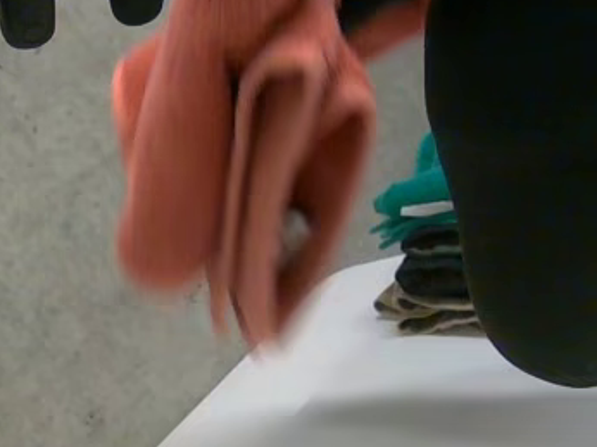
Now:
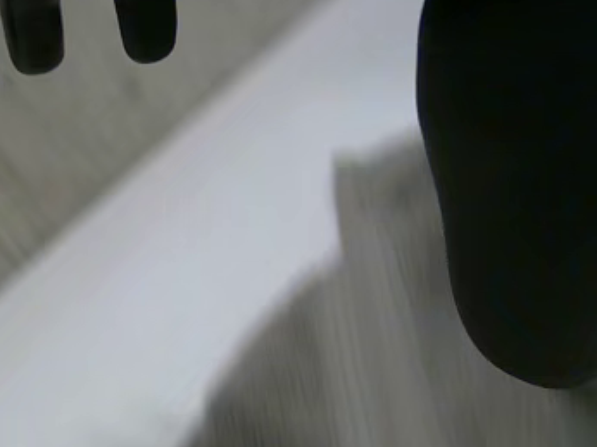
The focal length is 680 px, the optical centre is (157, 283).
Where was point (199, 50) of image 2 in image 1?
[162, 379]
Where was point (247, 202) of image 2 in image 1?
out of view
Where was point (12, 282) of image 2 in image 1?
out of view
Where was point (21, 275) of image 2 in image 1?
out of view
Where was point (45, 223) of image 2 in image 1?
out of view
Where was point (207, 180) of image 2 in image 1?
out of view
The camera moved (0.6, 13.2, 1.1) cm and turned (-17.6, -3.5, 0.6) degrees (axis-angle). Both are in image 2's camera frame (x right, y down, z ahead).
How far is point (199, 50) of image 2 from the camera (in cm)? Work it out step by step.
Match in image 1: (162, 379)
Lens distortion: small
Without the rotation = (162, 379) rotated by (17.6, 3.5, -0.6) degrees = (204, 168)
Disparity in y = 168 - 50 = 118 px
Pixels from centre = 168 - 283 = -115 px
Depth = (focal length · move down - pixels from centre · move ahead) / disparity = (680 · 13.2 - (-115) · 1.1) / 118 = (8976 - (-126.5)) / 118 = 9102.5 / 118 = 77.1 cm
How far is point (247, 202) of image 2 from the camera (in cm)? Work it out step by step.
Match in image 1: out of view, so can't triangulate
Estimated depth ≈ 47.7 cm
